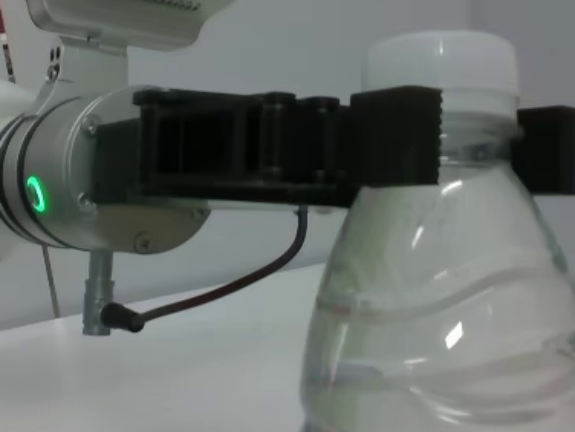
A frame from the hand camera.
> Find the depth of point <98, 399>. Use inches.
25.7 inches
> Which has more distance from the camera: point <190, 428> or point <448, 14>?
point <448, 14>
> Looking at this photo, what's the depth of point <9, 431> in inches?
24.6 inches
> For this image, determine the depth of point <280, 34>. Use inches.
31.0 inches
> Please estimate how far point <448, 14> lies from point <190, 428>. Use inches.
17.2 inches
